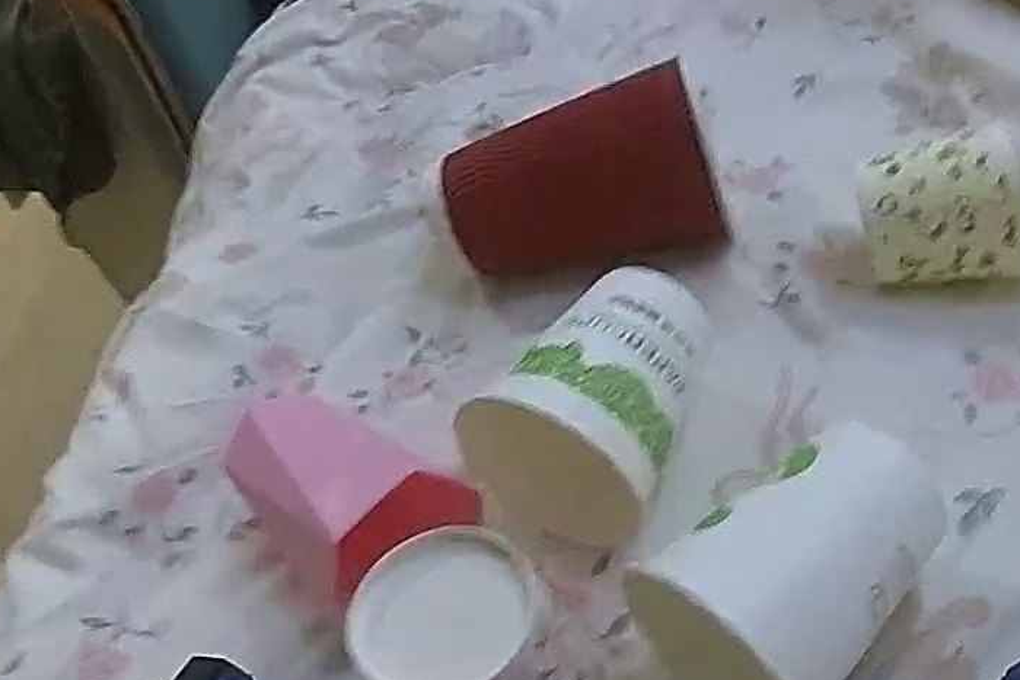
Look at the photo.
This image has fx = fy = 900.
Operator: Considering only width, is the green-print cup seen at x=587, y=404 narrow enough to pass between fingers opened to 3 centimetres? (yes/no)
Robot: No
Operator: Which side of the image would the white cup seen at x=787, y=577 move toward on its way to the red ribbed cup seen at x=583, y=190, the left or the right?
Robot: Left
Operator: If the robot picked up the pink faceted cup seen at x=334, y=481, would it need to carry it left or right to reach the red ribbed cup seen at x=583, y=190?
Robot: Right
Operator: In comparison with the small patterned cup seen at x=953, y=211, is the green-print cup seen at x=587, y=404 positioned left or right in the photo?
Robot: Left
